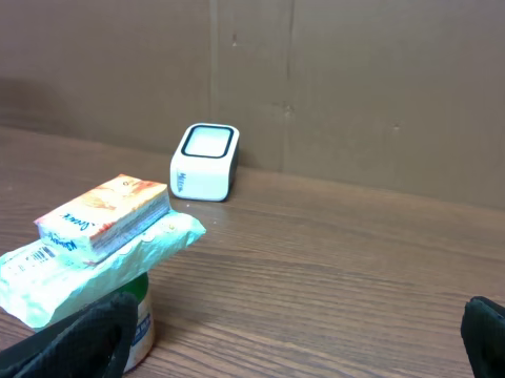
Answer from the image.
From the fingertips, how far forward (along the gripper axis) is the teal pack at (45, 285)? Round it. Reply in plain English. The remaining forward travel before the fingers are even with the teal pack at (45, 285) is 9 centimeters.
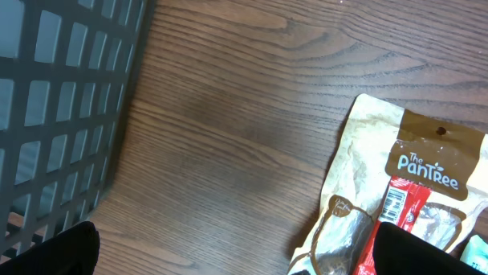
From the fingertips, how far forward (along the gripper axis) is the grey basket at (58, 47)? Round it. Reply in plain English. The remaining forward travel before the fingers are even with the grey basket at (58, 47) is 8 centimeters.
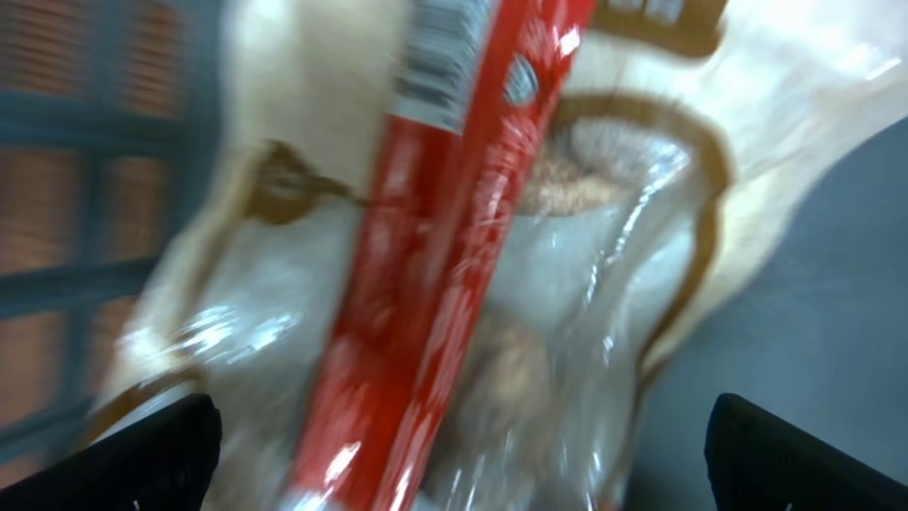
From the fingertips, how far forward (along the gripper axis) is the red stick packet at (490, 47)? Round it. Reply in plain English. The remaining forward travel before the fingers are even with the red stick packet at (490, 47) is 2 centimeters.
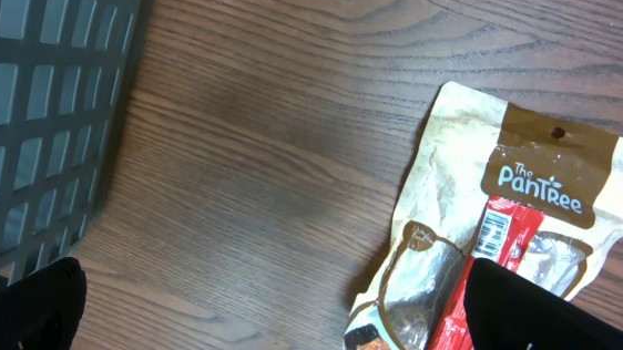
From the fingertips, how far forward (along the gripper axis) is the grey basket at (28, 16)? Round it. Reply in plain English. The remaining forward travel before the fingers are even with the grey basket at (28, 16) is 8 centimeters.
